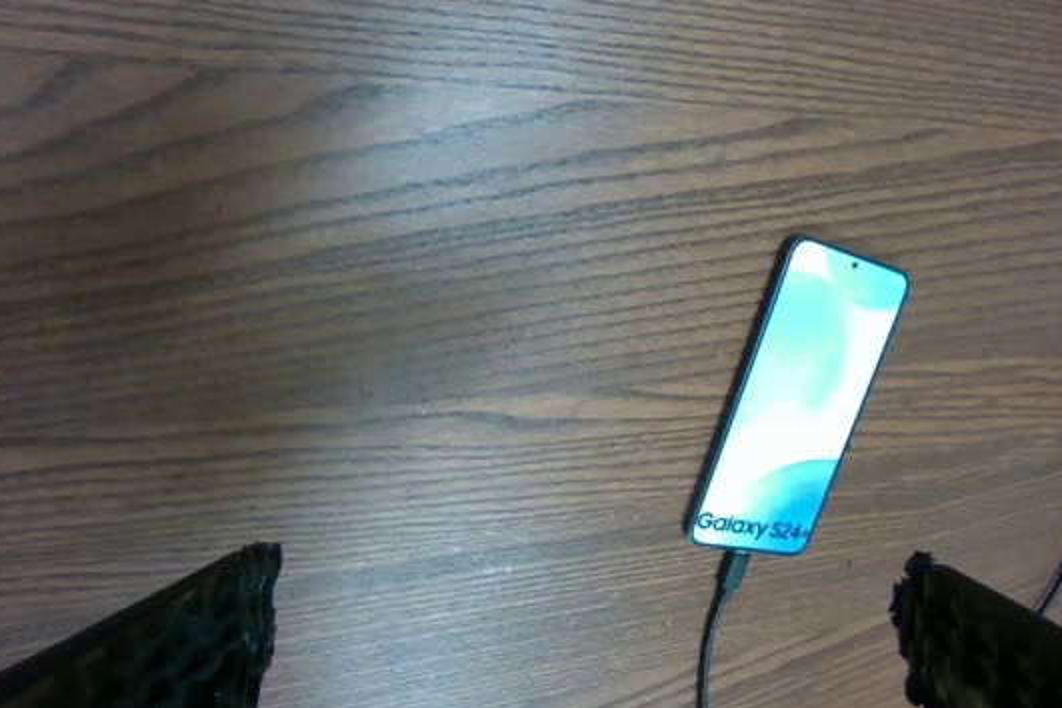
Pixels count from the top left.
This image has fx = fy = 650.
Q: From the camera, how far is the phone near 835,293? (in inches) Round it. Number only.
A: 12
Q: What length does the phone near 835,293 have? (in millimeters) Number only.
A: 155
